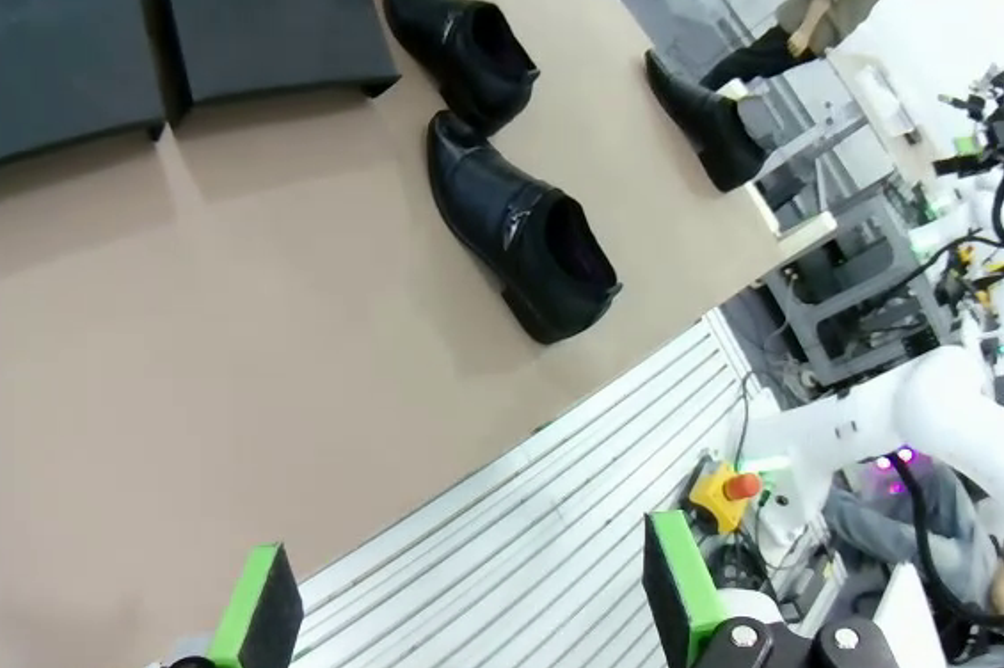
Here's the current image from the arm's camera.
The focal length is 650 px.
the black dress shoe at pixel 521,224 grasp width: 9.9 cm
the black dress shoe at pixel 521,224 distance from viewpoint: 58.3 cm
